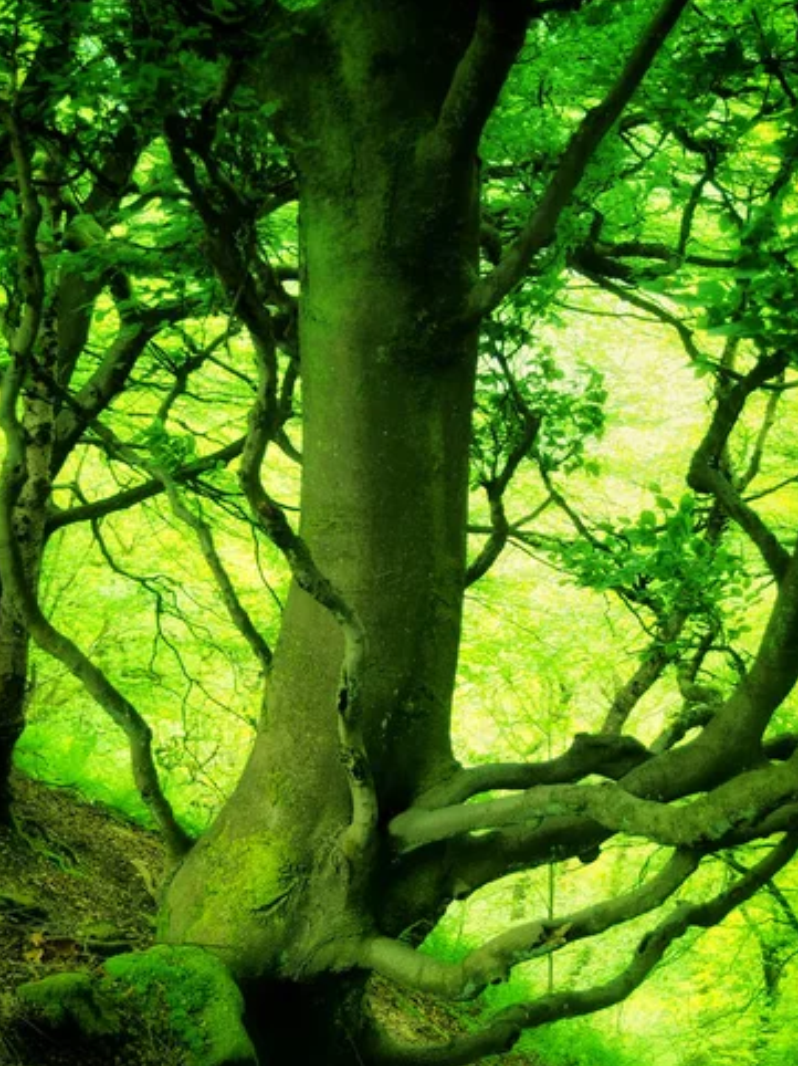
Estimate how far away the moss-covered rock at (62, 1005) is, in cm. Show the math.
Opposite edges: (16, 1011), (118, 1005)
Actual size ≈ 32.5 cm
Size in pixels = √((118 - 16)² + (1011 - 1005)²) = 102 px
Focal length ≈ 1010 px
Depth = focal length × actual size / size in pixels = 1010 × 32.5 / 102 = 321.8 cm
